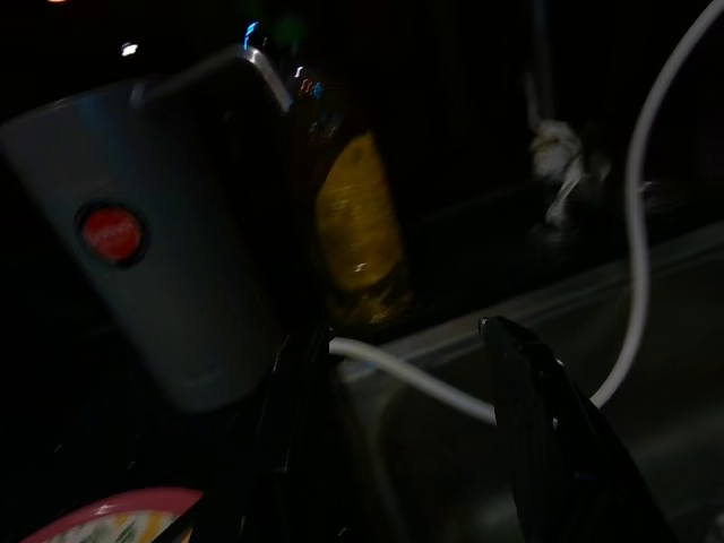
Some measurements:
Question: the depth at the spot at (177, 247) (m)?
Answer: Approx. 0.317 meters.

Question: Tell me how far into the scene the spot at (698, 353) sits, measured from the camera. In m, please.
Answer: Approx. 0.459 meters.

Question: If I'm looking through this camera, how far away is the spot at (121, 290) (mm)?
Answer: Approx. 321 millimeters.

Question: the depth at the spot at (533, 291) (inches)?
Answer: Approx. 17.1 inches.

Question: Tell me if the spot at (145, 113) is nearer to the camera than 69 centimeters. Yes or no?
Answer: Yes.

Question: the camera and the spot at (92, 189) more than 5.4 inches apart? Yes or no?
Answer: Yes.

